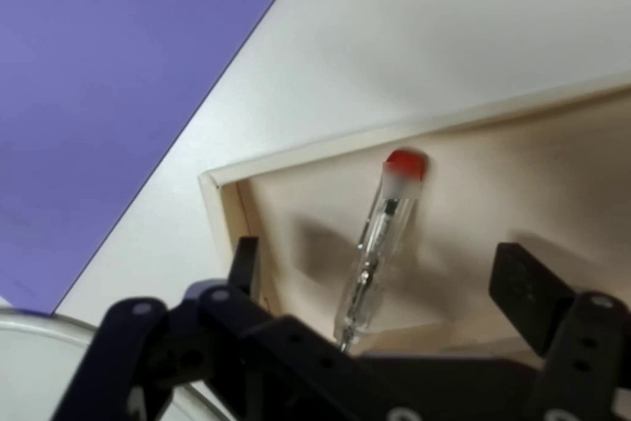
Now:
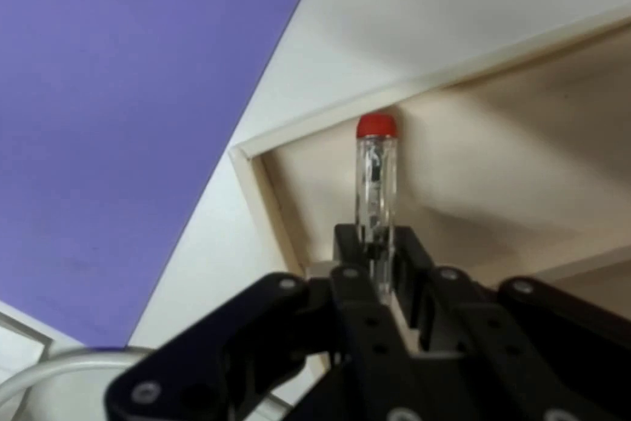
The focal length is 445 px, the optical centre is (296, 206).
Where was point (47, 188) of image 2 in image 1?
[0, 135]
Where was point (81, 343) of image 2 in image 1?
[7, 302]
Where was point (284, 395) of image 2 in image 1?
[210, 392]
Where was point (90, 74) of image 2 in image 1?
[61, 24]
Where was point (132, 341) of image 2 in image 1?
[60, 309]
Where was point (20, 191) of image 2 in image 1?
out of view
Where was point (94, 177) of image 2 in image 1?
[50, 131]
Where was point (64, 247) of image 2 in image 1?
[8, 199]
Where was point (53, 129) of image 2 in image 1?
[15, 75]
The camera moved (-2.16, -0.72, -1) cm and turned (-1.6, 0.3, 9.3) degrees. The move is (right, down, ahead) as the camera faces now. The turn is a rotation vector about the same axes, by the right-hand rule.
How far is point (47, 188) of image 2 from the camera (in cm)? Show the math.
In image 1: (0, 135)
Lens distortion: small
Without the rotation = (0, 135) rotated by (1.6, -0.3, -9.3) degrees = (-13, 171)
Disparity in x = -13 - 47 = -60 px
Pixels from centre = -13 - 296 = -309 px
Depth = (focal length * move right - pixels from centre * move ahead) / disparity = (445 * (-2.16) - (-309) * (-1)) / (-60) = (-961.2 - 309) / (-60) = -1270.2 / (-60) = 21.2 cm
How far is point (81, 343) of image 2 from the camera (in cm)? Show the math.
In image 1: (7, 302)
Lens distortion: small
Without the rotation = (7, 302) rotated by (1.6, -0.3, -9.3) degrees = (24, 335)
Disparity in x = 24 - 81 = -57 px
Pixels from centre = 24 - 296 = -272 px
Depth = (focal length * move right - pixels from centre * move ahead) / disparity = (445 * (-2.16) - (-272) * (-1)) / (-57) = (-961.2 - 272) / (-57) = -1233.2 / (-57) = 21.6 cm
